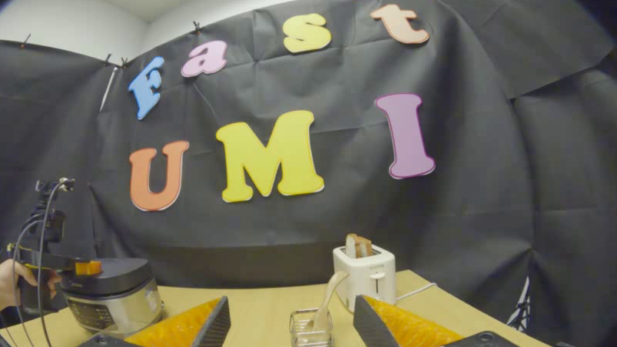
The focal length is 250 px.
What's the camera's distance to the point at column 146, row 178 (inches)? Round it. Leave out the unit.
36
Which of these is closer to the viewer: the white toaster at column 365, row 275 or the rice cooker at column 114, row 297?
rice cooker
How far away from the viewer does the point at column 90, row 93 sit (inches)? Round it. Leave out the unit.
38
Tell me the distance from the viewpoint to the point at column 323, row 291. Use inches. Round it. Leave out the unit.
28
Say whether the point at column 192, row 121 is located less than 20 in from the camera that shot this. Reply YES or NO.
NO
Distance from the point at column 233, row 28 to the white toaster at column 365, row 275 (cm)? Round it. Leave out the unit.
129
